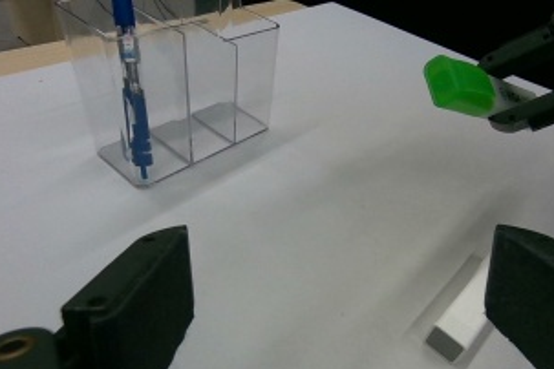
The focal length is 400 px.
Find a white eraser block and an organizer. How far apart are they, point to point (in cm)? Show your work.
White eraser block: at (461, 324), depth ≈ 20.1 cm
Organizer: at (202, 42), depth ≈ 23.6 cm
Gap across the image ≈ 21.3 cm
Depth gap = 23.6 - 20.1 = 3.5 cm
Straight-line distance = √(gap across the image² + depth gap²) = √(21.3² + 3.5²) = 21.6 cm
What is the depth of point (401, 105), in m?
0.409
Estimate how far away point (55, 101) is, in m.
0.326
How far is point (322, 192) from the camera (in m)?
0.292
